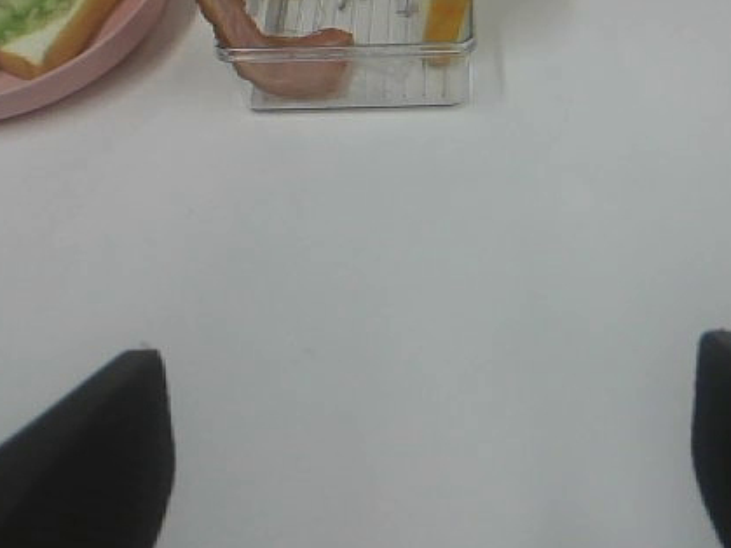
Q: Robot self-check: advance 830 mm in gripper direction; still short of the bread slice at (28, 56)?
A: no
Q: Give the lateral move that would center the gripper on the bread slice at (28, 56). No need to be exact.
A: 21 cm left
